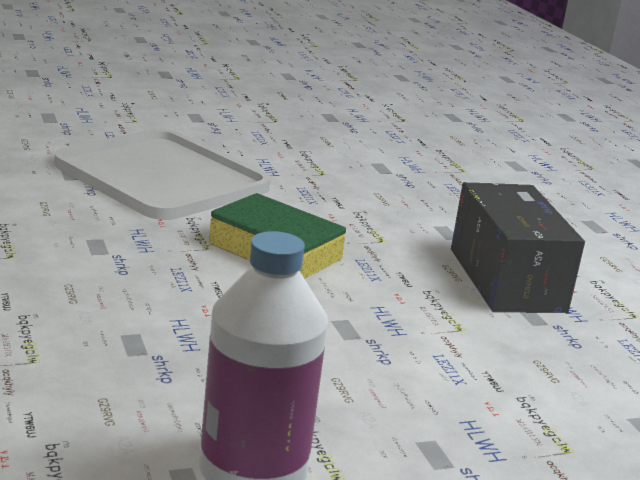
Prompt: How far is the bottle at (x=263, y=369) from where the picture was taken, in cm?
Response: I'd estimate 62.3 cm.

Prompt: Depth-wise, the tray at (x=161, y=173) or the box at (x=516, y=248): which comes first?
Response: The box is nearer the lens.

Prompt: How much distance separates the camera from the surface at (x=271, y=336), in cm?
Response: Approximately 61.7 cm.

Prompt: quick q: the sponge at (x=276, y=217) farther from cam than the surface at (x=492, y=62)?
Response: no

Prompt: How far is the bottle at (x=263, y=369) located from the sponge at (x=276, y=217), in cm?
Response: Estimated: 35.5 cm.

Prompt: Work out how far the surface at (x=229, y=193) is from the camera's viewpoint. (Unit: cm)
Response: I'd estimate 105.7 cm.

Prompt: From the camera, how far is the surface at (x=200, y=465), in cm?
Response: That's 67.9 cm.

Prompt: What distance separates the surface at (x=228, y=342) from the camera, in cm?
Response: Looks like 62.5 cm.

